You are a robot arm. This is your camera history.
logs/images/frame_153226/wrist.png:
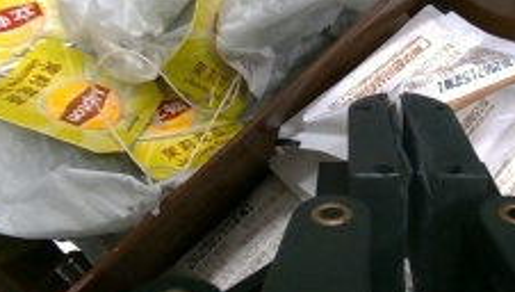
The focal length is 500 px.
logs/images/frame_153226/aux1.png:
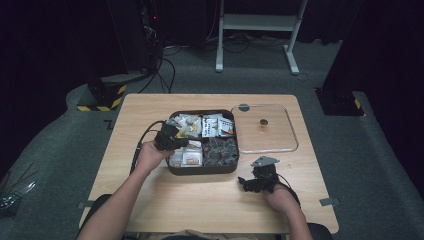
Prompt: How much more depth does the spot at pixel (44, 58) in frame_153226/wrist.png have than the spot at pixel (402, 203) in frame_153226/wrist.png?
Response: about 49mm

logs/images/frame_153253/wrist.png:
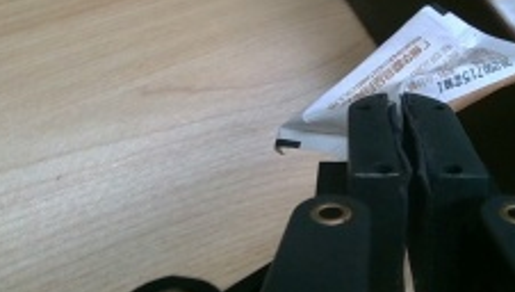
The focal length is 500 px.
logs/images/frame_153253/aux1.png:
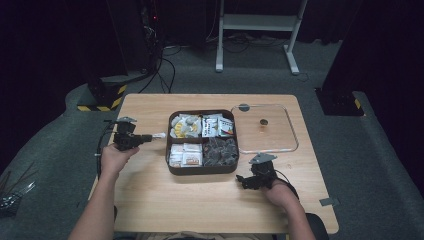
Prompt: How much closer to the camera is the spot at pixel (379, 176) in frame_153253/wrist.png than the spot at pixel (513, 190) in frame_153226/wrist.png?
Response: 39mm

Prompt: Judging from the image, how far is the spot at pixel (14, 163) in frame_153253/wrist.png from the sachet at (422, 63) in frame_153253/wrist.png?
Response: about 127mm

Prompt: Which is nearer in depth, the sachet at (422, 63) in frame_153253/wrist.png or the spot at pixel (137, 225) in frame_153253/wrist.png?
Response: the sachet at (422, 63) in frame_153253/wrist.png

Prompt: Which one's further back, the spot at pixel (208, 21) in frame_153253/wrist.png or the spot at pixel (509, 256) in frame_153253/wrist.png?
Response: the spot at pixel (208, 21) in frame_153253/wrist.png

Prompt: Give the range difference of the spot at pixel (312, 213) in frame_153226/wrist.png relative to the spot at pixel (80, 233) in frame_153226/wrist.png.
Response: about -29mm

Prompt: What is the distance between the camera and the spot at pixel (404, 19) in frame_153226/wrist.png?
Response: about 126mm

